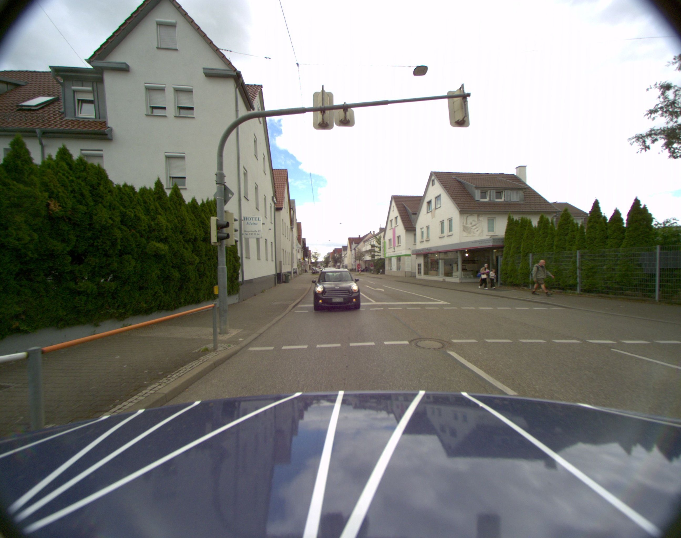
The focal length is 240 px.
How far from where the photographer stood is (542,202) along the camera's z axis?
22.3 meters

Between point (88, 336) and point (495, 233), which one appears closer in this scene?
point (88, 336)

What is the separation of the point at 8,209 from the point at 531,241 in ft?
63.4

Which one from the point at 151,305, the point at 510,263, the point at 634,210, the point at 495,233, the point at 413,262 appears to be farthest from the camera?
the point at 413,262

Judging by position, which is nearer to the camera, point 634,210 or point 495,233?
point 634,210

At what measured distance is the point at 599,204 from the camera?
10875mm

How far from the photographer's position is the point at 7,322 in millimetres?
3805

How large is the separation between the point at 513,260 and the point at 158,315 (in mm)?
18266

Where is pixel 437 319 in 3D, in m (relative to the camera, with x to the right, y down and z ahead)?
(3.06, 1.54, 7.65)

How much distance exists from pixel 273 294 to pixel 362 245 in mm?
61717

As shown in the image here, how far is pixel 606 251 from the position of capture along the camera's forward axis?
10.6 meters

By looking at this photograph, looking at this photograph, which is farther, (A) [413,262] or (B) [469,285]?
(A) [413,262]

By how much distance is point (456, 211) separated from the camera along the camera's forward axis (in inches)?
839

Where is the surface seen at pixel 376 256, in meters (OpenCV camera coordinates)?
(8.71, -3.79, 60.47)

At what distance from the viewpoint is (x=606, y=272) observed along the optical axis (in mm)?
10480

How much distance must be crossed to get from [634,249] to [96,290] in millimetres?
17575

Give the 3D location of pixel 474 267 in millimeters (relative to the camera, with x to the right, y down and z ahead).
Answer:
(14400, -444, 25868)

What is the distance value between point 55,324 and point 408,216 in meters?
35.0

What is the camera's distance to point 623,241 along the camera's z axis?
1022 centimetres

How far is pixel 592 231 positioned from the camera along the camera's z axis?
1105cm

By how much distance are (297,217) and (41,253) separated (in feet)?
124

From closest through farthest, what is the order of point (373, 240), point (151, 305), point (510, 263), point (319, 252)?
point (151, 305), point (510, 263), point (319, 252), point (373, 240)

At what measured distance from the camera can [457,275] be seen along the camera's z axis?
24019mm
